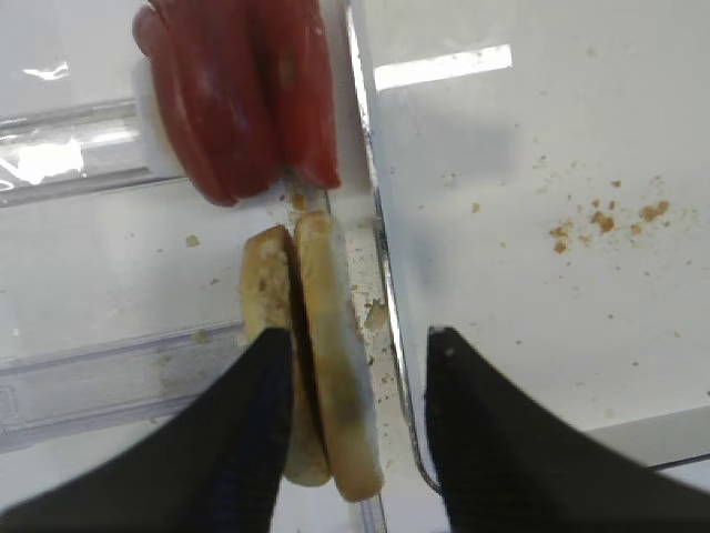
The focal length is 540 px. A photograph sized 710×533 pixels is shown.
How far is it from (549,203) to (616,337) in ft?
0.23

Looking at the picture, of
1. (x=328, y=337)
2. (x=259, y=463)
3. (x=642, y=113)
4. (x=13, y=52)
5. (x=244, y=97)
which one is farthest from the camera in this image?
(x=642, y=113)

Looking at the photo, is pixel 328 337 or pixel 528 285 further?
pixel 528 285

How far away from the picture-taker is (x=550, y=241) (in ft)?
0.81

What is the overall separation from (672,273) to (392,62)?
0.16 m

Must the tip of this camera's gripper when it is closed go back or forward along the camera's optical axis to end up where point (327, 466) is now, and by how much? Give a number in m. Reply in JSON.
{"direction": "forward", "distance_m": 0.050}

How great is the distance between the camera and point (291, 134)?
0.19 m

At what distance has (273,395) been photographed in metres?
0.10

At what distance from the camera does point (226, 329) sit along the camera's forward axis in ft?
0.80

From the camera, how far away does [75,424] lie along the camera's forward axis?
0.792 ft

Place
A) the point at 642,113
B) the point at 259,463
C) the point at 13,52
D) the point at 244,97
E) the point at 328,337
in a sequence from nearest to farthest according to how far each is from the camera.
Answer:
the point at 259,463
the point at 328,337
the point at 244,97
the point at 13,52
the point at 642,113

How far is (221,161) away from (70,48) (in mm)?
97

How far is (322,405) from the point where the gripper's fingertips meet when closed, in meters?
0.03

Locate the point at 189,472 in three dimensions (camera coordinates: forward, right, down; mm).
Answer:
(65, -20, 28)

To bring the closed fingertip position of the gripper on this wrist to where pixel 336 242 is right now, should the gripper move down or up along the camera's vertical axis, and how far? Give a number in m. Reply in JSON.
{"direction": "up", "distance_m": 0.027}

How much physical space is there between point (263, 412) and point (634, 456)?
21.9 cm

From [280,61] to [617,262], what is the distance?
0.573ft

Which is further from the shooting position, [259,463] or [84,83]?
[84,83]

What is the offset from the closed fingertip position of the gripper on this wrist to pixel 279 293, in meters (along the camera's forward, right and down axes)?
(0.044, -0.025, -0.012)

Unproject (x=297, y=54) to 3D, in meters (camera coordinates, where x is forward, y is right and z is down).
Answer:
(0.175, -0.019, -0.059)

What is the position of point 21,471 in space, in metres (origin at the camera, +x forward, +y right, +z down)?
(0.242, -0.148, 0.102)

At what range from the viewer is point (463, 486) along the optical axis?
91mm

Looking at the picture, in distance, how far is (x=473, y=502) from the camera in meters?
0.08

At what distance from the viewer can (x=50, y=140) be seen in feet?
0.75

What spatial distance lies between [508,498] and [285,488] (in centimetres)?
21.3

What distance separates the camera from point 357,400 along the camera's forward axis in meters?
0.14

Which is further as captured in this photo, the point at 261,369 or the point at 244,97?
the point at 244,97
